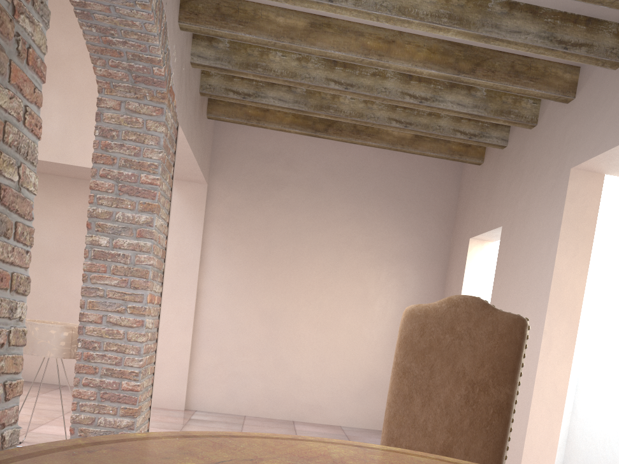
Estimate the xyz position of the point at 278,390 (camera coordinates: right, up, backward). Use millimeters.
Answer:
(-325, -1602, -5813)

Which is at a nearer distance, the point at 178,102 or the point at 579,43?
the point at 579,43

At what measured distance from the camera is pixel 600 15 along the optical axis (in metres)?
3.48

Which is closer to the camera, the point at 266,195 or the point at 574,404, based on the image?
the point at 266,195

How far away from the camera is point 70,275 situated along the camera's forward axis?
6499 mm

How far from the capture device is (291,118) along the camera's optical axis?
18.2 feet

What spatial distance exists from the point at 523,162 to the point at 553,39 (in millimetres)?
1331

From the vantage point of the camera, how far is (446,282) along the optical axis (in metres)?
6.06

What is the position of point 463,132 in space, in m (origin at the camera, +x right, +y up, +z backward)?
(1.27, 0.79, -5.07)

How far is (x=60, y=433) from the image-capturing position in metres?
4.11

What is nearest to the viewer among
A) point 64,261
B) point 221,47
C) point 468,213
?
point 221,47

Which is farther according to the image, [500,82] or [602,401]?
[602,401]

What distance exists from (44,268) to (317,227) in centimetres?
301

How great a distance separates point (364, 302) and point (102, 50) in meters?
3.42

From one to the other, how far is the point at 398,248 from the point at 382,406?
1.66 meters

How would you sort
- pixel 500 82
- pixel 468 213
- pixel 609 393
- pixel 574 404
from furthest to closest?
pixel 574 404, pixel 609 393, pixel 468 213, pixel 500 82

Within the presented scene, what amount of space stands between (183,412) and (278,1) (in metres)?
3.73

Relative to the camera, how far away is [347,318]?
597 cm

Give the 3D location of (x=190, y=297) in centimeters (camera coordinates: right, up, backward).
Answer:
(-118, -64, -581)

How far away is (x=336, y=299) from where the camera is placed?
5.99 m

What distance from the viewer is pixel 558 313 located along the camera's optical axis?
373 centimetres

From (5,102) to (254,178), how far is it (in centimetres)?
445

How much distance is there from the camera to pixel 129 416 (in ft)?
11.4
